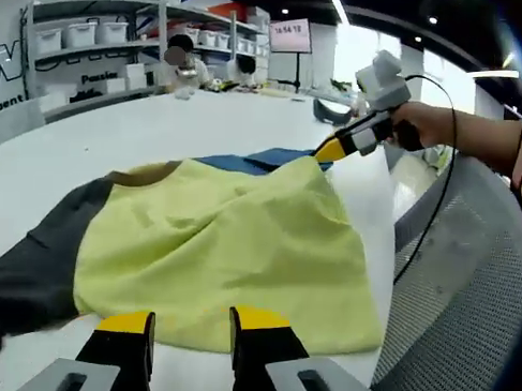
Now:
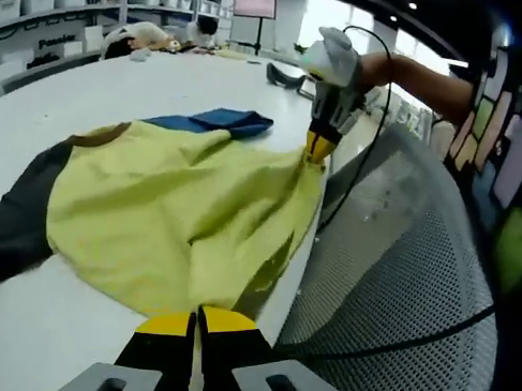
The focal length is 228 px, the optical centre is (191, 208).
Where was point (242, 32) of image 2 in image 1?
[281, 70]
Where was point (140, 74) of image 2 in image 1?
[187, 112]
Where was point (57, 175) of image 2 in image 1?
[93, 215]
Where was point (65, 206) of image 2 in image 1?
[100, 254]
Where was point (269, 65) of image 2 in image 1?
[315, 102]
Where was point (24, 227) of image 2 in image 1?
[48, 273]
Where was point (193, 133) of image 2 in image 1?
[250, 175]
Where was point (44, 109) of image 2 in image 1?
[85, 142]
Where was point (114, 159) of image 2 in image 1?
[160, 200]
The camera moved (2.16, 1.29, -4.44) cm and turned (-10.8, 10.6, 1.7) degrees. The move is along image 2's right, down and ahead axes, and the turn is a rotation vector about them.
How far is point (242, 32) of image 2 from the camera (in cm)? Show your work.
In image 1: (281, 70)
Lens distortion: too large to triangulate
Estimated depth ≈ 375.0 cm
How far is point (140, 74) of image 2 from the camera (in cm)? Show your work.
In image 1: (187, 112)
Lens distortion: too large to triangulate
Estimated depth ≈ 70.6 cm
